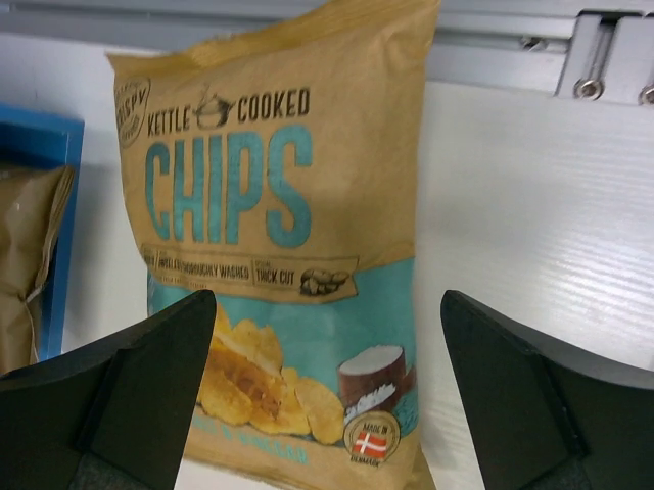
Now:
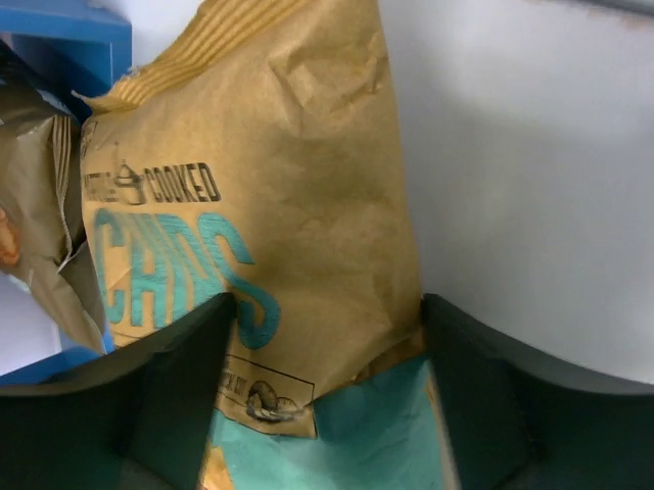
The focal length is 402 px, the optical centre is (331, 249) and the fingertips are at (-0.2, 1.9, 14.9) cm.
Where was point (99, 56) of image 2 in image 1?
[56, 144]
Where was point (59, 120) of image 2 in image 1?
[69, 169]
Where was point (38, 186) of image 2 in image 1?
[34, 222]
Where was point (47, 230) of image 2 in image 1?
[24, 265]
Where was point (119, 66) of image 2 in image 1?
[73, 150]
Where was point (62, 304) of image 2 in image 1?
[9, 346]
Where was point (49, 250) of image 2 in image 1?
[19, 284]
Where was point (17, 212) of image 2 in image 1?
[6, 243]
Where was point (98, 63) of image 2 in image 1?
[54, 149]
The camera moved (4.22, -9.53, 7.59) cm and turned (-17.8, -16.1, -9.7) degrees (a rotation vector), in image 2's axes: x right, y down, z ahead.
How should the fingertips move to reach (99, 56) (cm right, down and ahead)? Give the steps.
Same point in image 1: (56, 144)
Lens distortion: small
With the camera's turn undone = (56, 144) rotated by (17.8, 16.1, 9.7) degrees = (202, -18)
Shift in x = 202 - 99 = 103 px
Pixels from centre = 202 - 331 = -129 px
Depth = (focal length * move right - pixels from centre * move ahead) / shift = (402 * 4.22 - (-129) * 7.59) / 103 = (1696.44 - (-979.11)) / 103 = 2675.55 / 103 = 26.0 cm
Right of the camera ≈ -15.2 cm
Down from the camera ≈ -12.7 cm
Offset = (right, down, depth) - fingertips = (-15.2, -12.7, 26.0) - (-0.2, 1.9, 14.9) = (-15.0, -14.6, 11.1) cm
Between the fingers? no
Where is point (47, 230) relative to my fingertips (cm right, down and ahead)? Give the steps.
Same point in image 1: (24, 265)
Lens distortion: small
With the camera's turn undone = (24, 265) rotated by (17.8, 16.1, 9.7) degrees = (176, 106)
Shift in x = 176 - 47 = 129 px
Pixels from centre = 176 - 331 = -155 px
Depth = (focal length * move right - pixels from centre * move ahead) / shift = (402 * 4.22 - (-155) * 7.59) / 129 = (1696.44 - (-1176.45)) / 129 = 2872.89 / 129 = 22.3 cm
Right of the camera ≈ -16.0 cm
Down from the camera ≈ -1.1 cm
Offset = (right, down, depth) - fingertips = (-16.0, -1.1, 22.3) - (-0.2, 1.9, 14.9) = (-15.8, -3.0, 7.4) cm
Between the fingers? no
